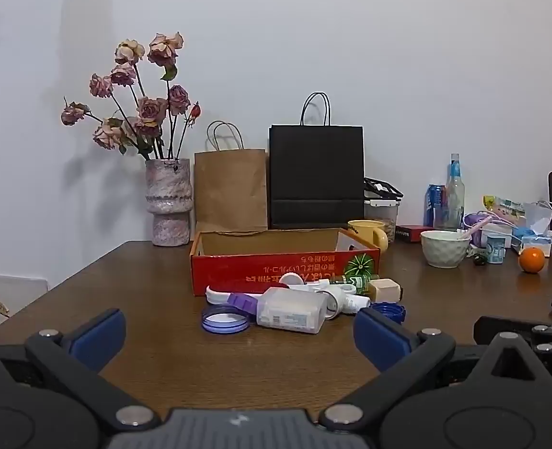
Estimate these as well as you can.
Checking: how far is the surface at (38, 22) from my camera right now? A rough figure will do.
About 923mm.

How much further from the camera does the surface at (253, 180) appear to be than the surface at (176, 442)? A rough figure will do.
About 935mm.

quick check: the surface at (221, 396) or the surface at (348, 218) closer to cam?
The surface at (221, 396).

